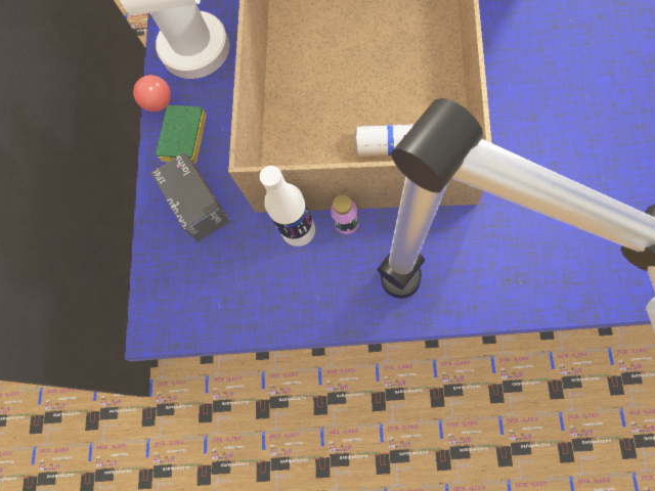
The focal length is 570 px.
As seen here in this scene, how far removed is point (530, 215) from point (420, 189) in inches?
21.23

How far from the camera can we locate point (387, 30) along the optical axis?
1.122m

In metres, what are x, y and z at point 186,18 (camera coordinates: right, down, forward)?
(-0.251, -0.406, 1.035)

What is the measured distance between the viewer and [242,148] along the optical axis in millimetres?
931

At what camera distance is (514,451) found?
58.70 inches

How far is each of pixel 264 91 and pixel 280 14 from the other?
181 millimetres

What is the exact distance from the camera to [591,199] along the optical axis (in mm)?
516

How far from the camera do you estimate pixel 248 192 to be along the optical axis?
953 mm

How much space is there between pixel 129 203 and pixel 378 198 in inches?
36.31

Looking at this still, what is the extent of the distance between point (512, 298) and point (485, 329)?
7.1 cm

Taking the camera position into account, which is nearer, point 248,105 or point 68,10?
point 248,105

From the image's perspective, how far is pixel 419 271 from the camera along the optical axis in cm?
93.2

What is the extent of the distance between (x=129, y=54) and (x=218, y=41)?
716 mm

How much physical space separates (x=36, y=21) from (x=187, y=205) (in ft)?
2.056

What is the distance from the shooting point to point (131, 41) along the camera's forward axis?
5.687 feet

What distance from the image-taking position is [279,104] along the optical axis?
3.604ft

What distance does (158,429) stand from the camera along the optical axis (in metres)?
1.629

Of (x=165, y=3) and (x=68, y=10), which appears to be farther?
(x=68, y=10)

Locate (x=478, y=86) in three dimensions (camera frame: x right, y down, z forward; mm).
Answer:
(244, -257, 902)

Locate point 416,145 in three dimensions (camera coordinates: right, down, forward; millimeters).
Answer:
(69, -77, 435)
